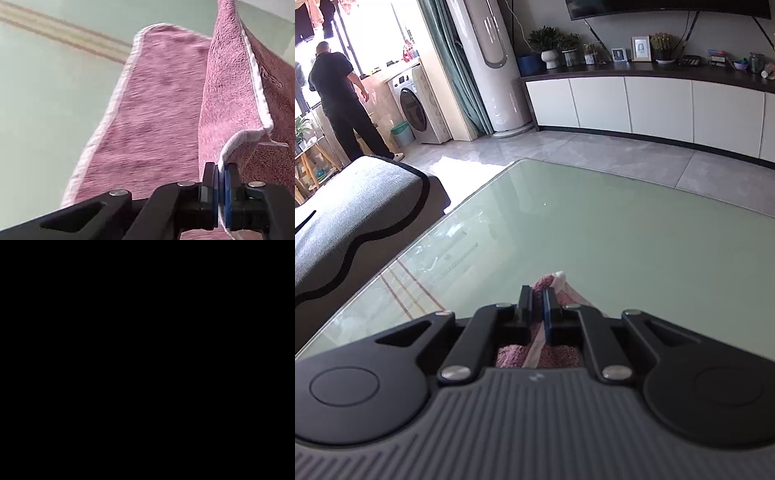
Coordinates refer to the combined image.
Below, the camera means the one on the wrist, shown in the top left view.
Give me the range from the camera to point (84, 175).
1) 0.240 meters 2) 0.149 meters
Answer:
1
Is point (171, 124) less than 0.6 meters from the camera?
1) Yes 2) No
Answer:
1
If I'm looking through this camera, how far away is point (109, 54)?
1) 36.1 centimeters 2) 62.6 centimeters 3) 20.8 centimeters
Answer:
1
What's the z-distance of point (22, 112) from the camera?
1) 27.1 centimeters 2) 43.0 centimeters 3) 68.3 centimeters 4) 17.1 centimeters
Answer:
1
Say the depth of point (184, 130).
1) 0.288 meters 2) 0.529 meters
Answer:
1
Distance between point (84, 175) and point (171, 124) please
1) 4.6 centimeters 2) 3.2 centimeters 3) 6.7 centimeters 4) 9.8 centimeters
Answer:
4
